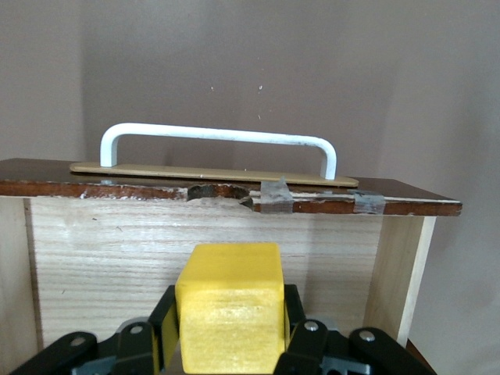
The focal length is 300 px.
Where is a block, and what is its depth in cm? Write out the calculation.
Pixel: (229, 303)
Edges: (177, 311), (286, 306)
Size in pixels = √((286 - 177)² + (311 - 306)²) = 109 px
Physical size ≈ 5.0 cm
Distance from the camera = focal length · physical size / size in pixels = 300 · 5.0 / 109 = 13.8 cm
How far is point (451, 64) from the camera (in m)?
0.359
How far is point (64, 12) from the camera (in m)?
0.297
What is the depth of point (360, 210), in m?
0.191
